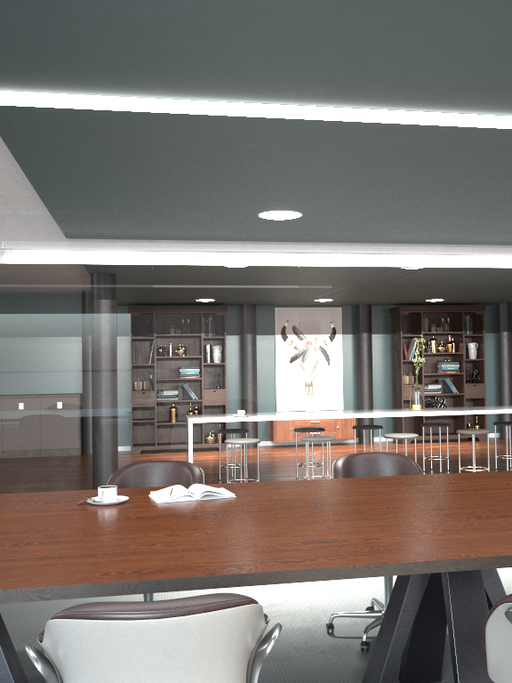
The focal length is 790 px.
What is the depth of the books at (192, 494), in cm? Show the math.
Opposite edges: (149, 496), (228, 490)
True size ≈ 28.9 cm
Size in the image = √((228 − 149)² + (496 − 490)²) = 79 px
Depth = focal length × true size ÷ size in the image = 790 × 28.9 ÷ 79 = 289.0 cm
